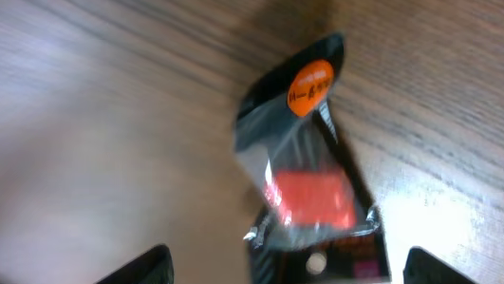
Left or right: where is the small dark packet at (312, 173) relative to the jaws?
right
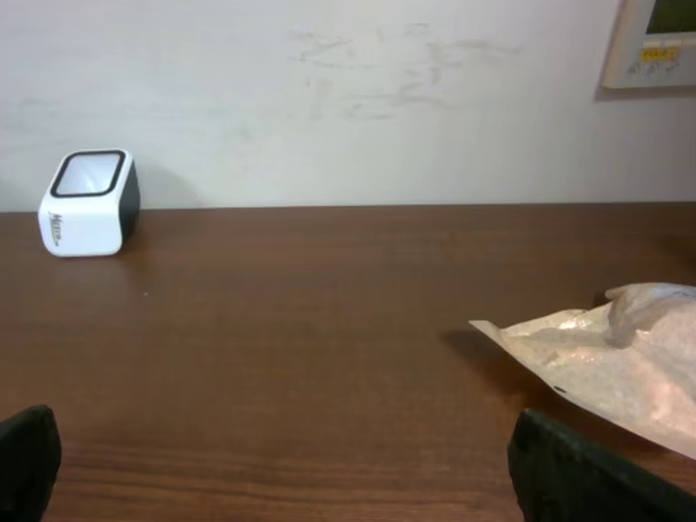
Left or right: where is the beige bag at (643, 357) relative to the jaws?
right
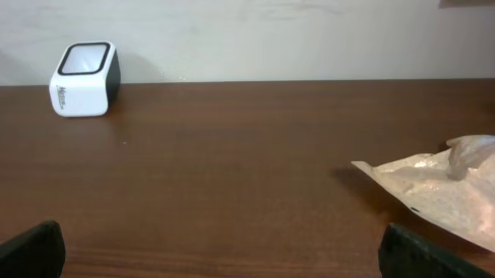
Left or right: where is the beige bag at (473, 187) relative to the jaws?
right
